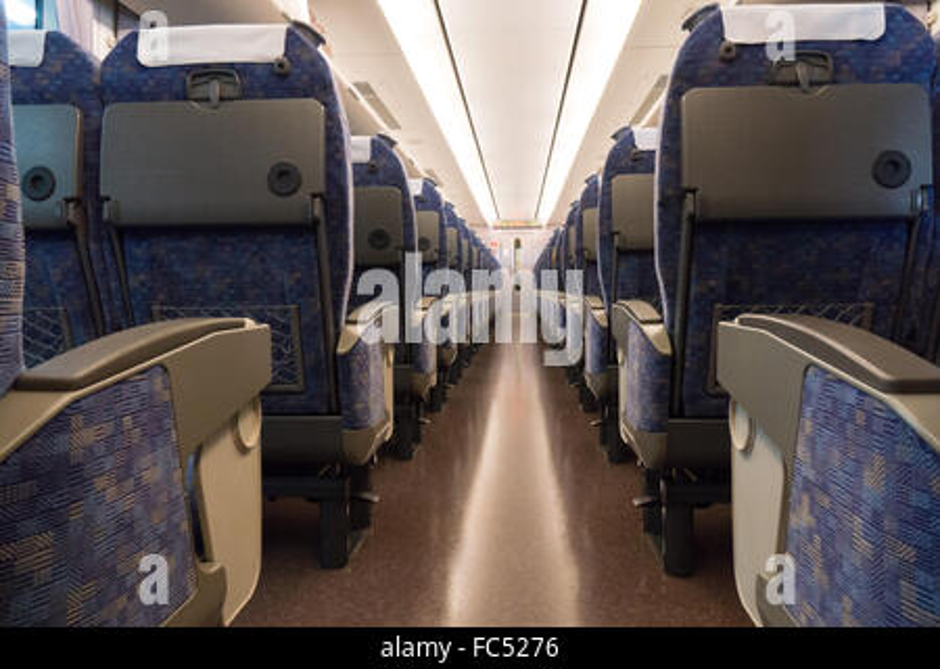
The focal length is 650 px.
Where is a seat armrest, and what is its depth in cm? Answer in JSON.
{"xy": [118, 354], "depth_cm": 65.1}
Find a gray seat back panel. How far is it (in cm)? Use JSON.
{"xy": [813, 164], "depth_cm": 115.3}
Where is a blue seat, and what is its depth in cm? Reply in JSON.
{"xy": [253, 239], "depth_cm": 128.5}
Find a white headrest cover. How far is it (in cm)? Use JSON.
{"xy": [212, 44], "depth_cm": 120.7}
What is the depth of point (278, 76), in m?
1.226
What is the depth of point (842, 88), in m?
1.133
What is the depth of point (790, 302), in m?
1.230
